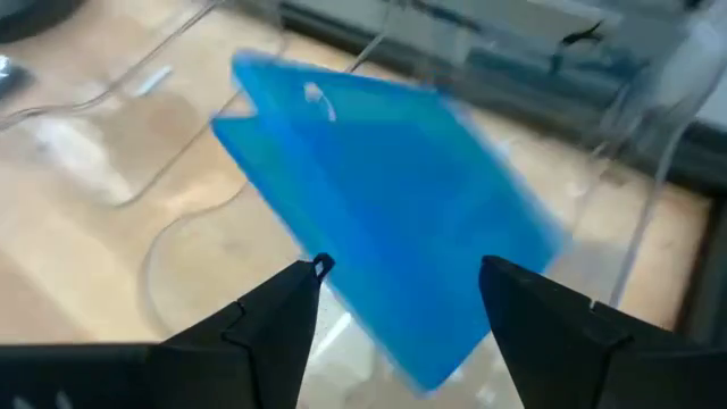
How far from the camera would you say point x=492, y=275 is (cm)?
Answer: 9.8 cm
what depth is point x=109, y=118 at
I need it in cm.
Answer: 33.9 cm
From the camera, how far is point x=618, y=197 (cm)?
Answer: 26.2 cm
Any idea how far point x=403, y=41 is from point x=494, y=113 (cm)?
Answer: 10.4 cm
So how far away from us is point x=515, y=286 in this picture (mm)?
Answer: 86 mm
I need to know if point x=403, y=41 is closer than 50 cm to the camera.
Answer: Yes
